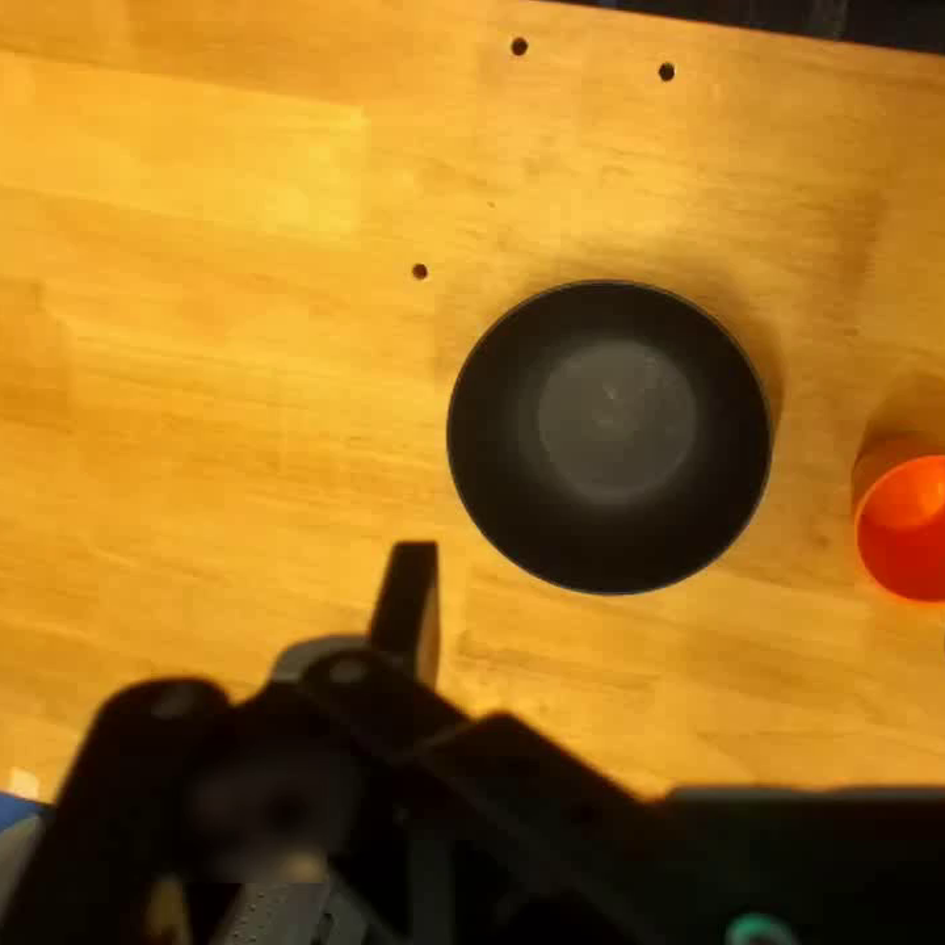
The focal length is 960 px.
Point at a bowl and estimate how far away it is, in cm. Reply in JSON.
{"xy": [607, 428], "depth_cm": 57.2}
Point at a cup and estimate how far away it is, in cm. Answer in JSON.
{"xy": [918, 513], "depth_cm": 55.0}
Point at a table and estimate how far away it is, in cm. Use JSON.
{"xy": [138, 394], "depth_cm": 63.0}
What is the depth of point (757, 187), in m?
0.519
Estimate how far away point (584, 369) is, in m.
0.563
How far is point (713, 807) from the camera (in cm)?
9.5
